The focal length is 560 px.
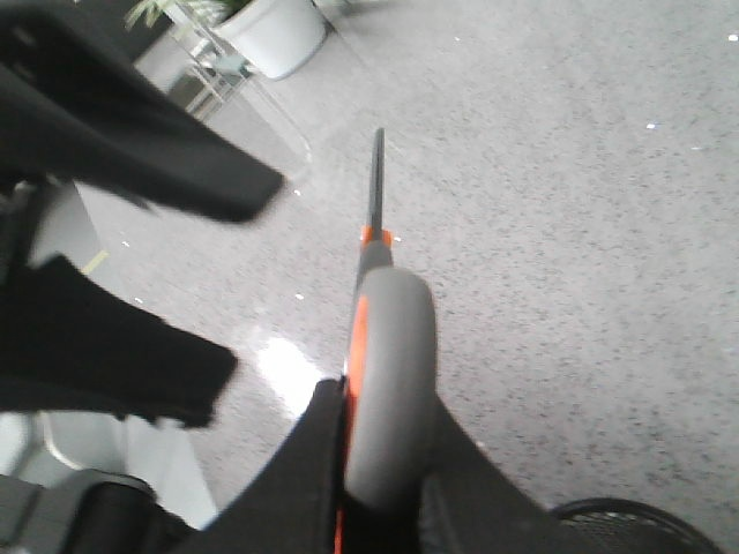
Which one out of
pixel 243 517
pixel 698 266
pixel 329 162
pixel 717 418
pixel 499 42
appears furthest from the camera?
pixel 329 162

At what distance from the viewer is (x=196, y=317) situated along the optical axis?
66.2 centimetres

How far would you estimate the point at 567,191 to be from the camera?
440 millimetres

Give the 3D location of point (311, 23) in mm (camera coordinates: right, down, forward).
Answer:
(-111, -428, 1008)

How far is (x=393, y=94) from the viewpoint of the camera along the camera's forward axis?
0.726 m

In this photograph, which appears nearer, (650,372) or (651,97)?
(650,372)

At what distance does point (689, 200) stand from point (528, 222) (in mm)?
112

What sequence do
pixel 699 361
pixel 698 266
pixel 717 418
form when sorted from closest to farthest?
pixel 717 418
pixel 699 361
pixel 698 266

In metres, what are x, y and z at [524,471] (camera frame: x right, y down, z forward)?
(0.086, 0.117, 0.323)

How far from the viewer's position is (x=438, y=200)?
52.9 cm

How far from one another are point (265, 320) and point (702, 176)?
0.401m

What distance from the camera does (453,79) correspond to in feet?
2.160

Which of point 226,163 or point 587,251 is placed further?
point 587,251

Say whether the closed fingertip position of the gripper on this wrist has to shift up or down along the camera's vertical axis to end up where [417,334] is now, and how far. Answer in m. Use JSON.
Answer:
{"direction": "up", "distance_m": 0.023}

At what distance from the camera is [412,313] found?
77 mm

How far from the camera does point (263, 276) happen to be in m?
0.634

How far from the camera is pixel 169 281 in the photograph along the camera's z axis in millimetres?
779

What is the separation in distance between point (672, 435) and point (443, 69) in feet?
1.684

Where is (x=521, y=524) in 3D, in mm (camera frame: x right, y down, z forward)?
(17, 30, 65)

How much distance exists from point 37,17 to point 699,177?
380 millimetres

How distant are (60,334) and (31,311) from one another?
0.010 m

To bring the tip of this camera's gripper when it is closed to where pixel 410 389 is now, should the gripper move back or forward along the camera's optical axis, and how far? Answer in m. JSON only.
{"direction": "back", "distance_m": 0.044}

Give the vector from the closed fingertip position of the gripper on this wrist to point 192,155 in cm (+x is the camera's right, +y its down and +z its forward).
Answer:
(-4.9, -6.1, 3.4)

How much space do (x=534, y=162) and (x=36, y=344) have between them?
41.2cm

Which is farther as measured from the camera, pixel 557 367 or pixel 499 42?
pixel 499 42

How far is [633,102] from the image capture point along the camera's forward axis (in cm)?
45.9

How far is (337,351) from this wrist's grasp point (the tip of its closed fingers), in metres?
0.366
